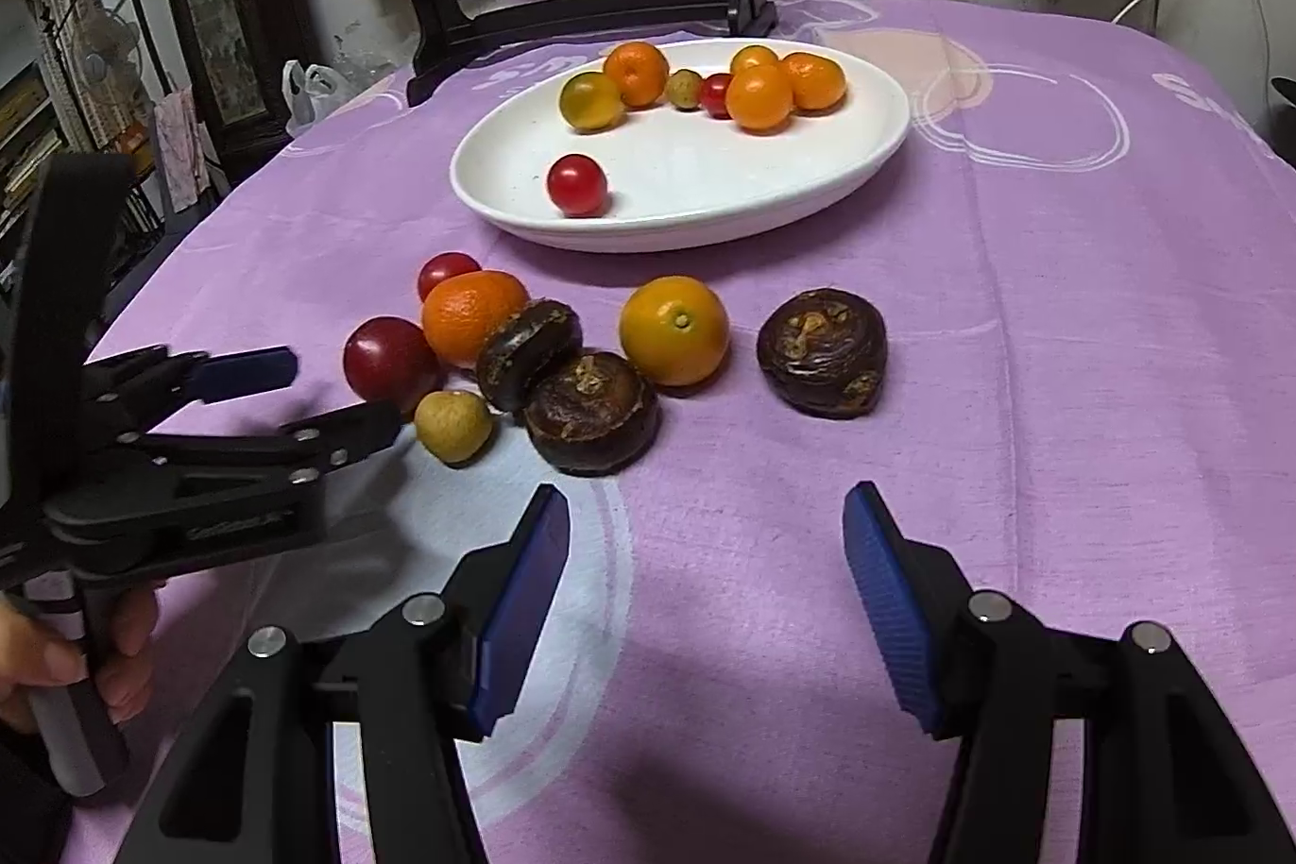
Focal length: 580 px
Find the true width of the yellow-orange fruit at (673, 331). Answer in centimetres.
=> roughly 3.8 cm
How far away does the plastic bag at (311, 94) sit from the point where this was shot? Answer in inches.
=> It's 37.3 in away.
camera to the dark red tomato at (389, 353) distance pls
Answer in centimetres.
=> It's about 19.6 cm away.
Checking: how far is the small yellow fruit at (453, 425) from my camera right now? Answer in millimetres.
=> It's 181 mm away.
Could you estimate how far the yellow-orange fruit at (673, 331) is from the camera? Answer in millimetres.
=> It's roughly 182 mm from the lens.
